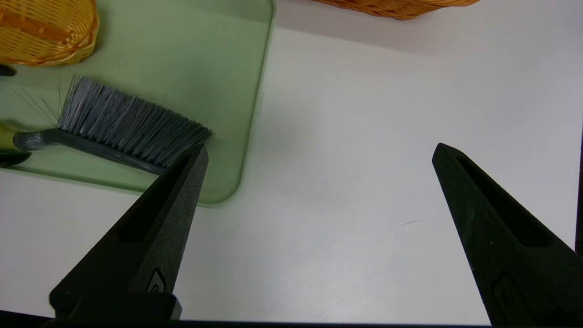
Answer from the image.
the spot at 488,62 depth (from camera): 0.373m
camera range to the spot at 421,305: 0.330m
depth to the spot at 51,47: 0.302m
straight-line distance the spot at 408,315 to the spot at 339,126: 0.227m
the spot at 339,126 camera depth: 0.350m
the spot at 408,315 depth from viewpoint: 0.328m
